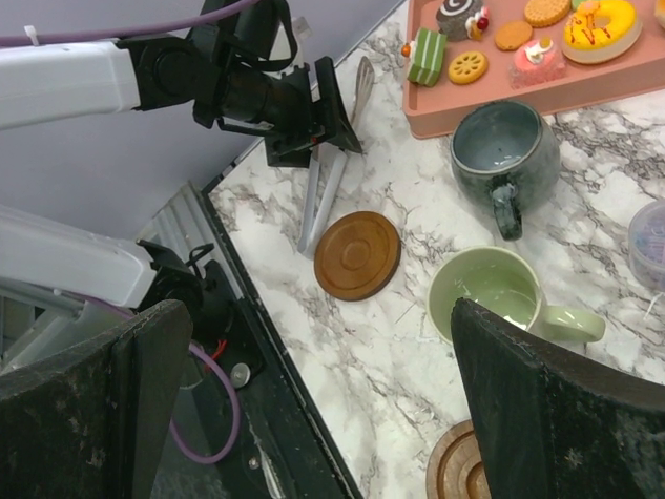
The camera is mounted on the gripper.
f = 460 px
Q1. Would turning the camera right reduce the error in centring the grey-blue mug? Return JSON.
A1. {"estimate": "yes"}

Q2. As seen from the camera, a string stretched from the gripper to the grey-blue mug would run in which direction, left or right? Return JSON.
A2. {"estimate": "right"}

